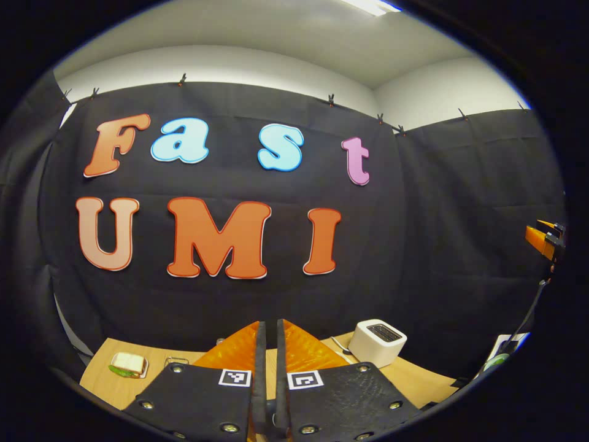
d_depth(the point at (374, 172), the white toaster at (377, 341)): 16in
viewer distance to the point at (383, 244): 33in
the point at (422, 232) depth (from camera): 35in
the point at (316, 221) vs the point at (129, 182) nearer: The point at (129, 182)
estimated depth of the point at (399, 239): 35in
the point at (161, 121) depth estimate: 20in
